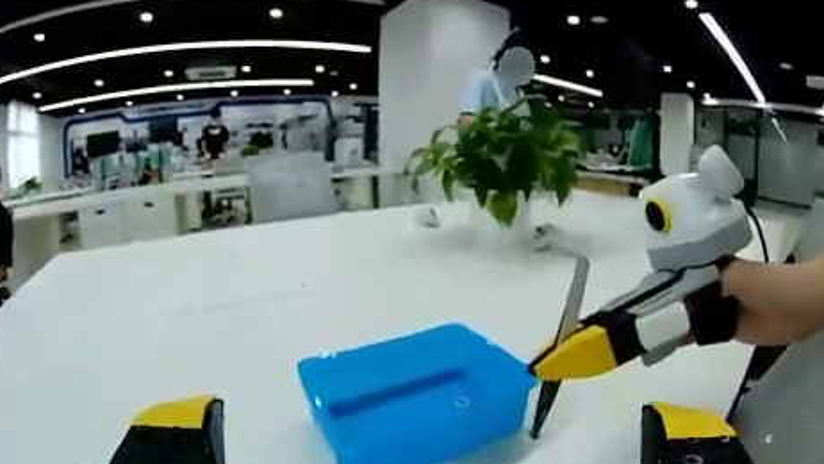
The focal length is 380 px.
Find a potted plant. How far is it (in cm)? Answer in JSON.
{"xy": [516, 152], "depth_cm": 73.1}
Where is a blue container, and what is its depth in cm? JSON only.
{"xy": [402, 406], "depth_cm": 30.8}
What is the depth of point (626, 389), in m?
0.315
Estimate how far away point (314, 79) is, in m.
4.759
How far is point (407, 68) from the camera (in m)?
3.250
